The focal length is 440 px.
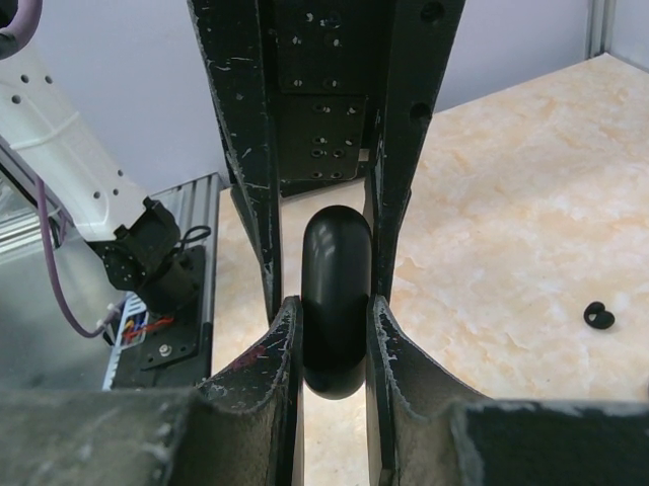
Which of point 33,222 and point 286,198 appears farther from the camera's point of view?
point 33,222

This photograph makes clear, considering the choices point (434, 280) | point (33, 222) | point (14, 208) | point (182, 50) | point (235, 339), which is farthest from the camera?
point (14, 208)

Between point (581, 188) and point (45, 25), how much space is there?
752mm

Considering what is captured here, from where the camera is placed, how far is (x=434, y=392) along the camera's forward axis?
2.81 inches

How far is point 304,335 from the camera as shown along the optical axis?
10.5cm

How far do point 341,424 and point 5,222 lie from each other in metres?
0.886

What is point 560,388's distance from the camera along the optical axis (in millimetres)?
353

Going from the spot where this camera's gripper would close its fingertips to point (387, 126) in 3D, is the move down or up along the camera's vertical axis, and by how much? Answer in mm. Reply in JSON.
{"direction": "up", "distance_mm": 62}

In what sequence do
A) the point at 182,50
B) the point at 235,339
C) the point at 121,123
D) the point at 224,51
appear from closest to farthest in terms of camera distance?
the point at 224,51 < the point at 235,339 < the point at 182,50 < the point at 121,123

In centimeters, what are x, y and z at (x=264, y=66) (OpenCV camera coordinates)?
(-2.0, -5.9, 14.7)

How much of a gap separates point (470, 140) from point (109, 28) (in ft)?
1.815

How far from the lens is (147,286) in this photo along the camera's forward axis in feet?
1.725

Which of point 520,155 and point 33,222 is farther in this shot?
point 33,222

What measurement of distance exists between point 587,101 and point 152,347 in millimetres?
693

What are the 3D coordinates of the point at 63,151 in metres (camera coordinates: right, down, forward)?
(-0.237, -0.084, 0.413)

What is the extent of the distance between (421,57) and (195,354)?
0.451 m

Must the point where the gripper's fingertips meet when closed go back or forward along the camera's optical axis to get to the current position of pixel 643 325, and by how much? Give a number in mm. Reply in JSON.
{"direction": "forward", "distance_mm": 219}

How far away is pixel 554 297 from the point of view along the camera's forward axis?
1.366 feet

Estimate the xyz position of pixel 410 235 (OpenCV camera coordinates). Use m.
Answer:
(0.108, -0.009, 0.543)

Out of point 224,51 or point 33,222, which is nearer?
point 224,51

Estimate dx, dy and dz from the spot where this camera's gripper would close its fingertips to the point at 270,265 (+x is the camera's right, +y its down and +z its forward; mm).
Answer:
(-25, -13, 11)

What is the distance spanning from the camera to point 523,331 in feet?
1.316

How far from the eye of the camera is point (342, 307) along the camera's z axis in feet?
0.453

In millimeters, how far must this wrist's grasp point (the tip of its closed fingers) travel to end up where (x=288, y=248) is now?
455

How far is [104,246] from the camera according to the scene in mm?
475

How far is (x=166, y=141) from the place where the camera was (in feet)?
2.532

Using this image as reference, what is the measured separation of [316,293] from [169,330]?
45.3 centimetres
